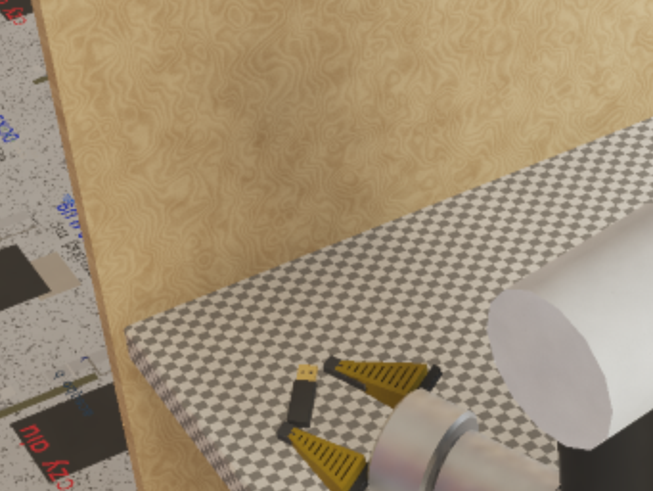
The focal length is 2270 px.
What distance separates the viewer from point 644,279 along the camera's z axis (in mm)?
1056

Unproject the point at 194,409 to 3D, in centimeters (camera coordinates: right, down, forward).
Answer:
(-9.1, 11.3, 156.7)

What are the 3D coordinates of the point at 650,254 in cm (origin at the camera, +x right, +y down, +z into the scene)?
(15.2, 0.4, 106.5)

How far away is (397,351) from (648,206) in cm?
50.8

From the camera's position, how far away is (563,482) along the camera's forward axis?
1137mm

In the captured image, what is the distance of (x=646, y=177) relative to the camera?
5.675ft

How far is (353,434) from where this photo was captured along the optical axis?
1.527 metres

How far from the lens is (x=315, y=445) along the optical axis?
1.376 m

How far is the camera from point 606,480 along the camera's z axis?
110.9 centimetres

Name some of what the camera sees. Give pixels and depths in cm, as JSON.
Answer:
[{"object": "USB stick", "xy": [303, 396], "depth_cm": 140.2}]

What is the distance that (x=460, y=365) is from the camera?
157.4 centimetres

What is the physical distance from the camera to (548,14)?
5.555 feet
